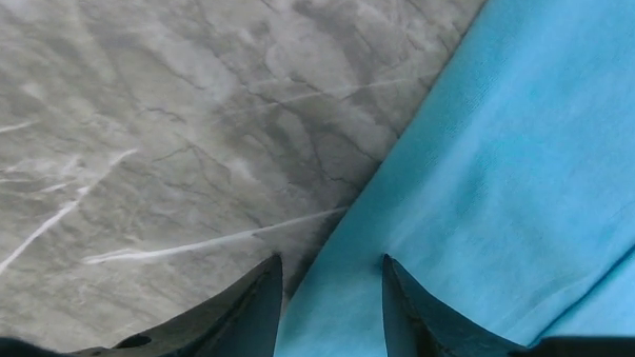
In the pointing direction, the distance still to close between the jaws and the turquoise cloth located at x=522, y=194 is 1.7 centimetres.
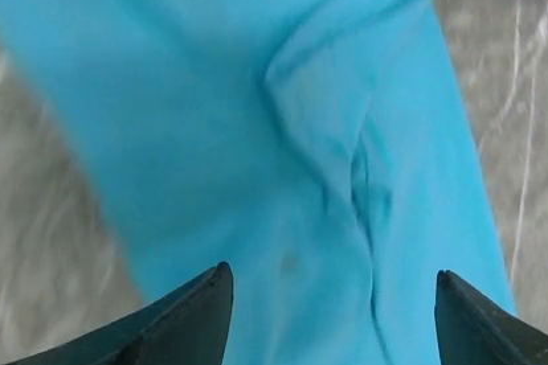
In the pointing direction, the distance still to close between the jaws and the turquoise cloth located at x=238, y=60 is 10.9 centimetres.
